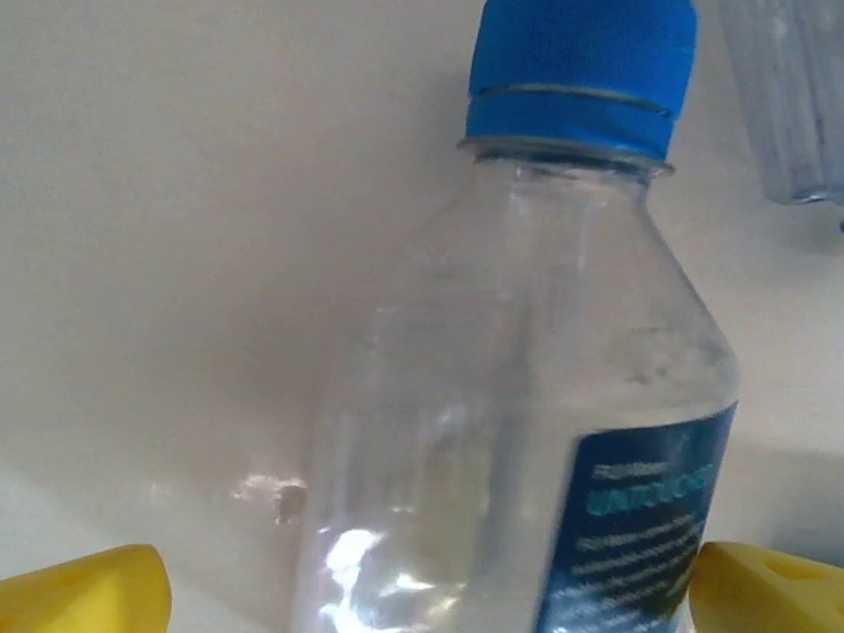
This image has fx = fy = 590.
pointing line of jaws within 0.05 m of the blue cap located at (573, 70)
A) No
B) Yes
A
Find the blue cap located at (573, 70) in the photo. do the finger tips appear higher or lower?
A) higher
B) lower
B
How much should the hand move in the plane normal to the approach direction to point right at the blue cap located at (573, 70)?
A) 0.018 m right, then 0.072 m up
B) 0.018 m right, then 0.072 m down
A
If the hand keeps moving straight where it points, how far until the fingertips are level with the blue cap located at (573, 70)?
0.013 m
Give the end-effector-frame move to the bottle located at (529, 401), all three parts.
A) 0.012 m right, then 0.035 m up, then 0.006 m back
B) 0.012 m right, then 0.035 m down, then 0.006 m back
A
